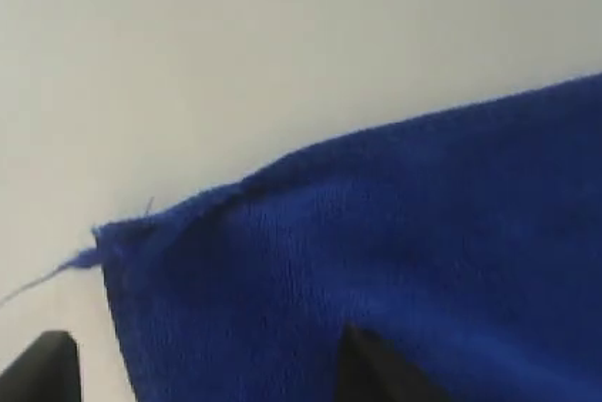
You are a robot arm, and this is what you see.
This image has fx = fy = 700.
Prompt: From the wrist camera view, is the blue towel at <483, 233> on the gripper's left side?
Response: no

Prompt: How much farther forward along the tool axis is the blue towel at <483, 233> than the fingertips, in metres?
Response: 0.071

